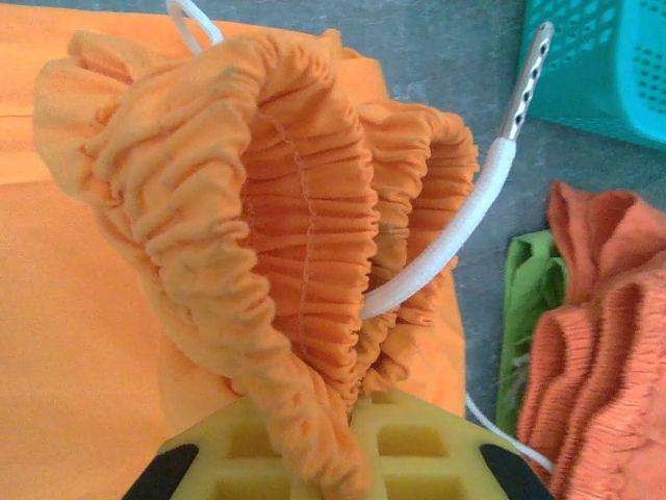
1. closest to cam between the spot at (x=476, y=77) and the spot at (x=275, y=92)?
spot at (x=275, y=92)
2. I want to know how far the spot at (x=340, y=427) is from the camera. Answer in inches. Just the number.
2.4
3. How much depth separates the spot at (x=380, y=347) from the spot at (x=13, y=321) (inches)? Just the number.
4.3
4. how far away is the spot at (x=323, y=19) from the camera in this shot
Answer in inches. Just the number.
9.7
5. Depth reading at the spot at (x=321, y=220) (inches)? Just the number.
3.0
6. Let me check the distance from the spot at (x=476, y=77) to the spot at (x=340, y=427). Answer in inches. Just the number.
11.4
